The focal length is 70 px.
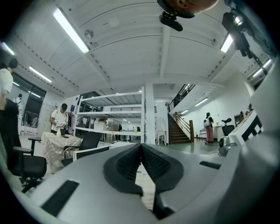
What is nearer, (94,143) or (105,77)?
(94,143)

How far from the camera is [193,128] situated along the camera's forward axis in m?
3.036

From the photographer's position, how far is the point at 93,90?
2.387m

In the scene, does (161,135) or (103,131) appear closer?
(103,131)

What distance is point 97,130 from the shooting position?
127.2 centimetres

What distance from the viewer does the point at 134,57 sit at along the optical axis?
147.6 cm

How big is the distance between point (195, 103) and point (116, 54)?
500.2 cm

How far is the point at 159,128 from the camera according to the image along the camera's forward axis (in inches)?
145.51

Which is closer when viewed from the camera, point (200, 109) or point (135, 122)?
point (200, 109)

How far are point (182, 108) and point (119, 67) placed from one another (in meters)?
5.060

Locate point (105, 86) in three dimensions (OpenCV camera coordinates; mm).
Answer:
(-1327, -989, 2256)

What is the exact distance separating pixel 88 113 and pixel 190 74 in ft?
11.124

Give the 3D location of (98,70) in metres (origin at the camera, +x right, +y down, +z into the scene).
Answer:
(-1.251, -1.261, 1.587)

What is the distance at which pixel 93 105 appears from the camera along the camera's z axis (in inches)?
80.28

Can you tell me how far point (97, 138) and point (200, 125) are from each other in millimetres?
5123

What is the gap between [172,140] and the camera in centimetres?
328.0

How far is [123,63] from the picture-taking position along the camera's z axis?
1.627 metres

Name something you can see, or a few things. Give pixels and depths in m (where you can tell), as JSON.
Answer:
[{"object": "backpack", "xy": [207, 123]}, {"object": "staircase", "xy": [179, 131], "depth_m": 3.774}]
